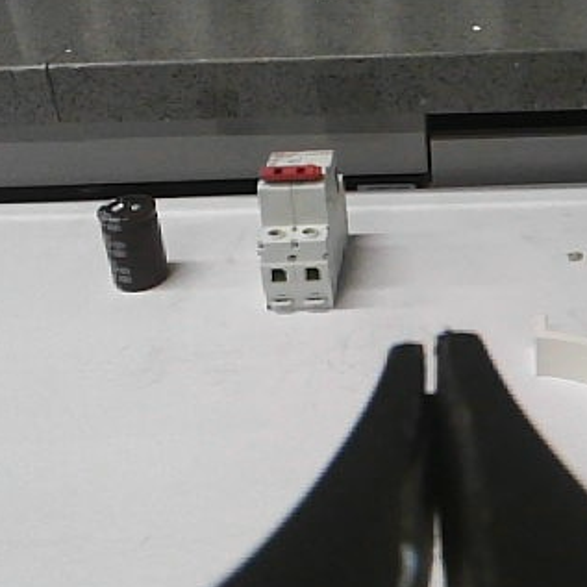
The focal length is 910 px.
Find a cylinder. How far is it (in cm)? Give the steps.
Pixel: (130, 226)
Opposite edges: (123, 198), (145, 289)
Size in pixels = √((145 − 123)² + (289 − 198)²) = 94 px
Actual size ≈ 5.3 cm
Depth = focal length × actual size ÷ size in pixels = 910 × 5.3 ÷ 94 = 51.3 cm
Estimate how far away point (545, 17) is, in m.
0.60
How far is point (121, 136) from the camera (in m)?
0.58
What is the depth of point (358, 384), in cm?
42.1
